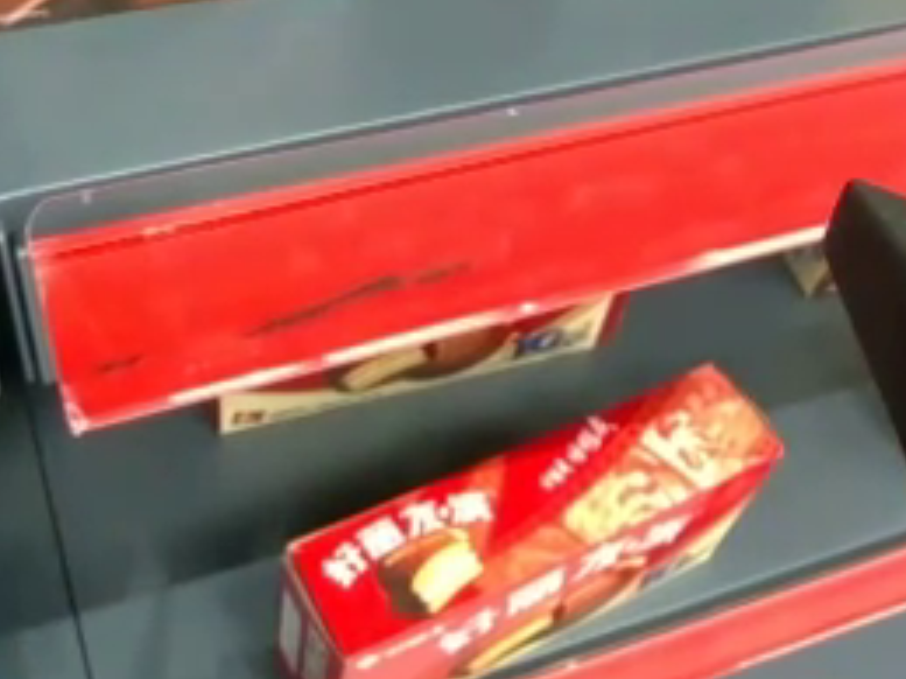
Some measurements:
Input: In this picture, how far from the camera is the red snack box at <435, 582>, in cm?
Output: 46.3 cm.
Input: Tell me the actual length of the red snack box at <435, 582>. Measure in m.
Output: 0.241 m.
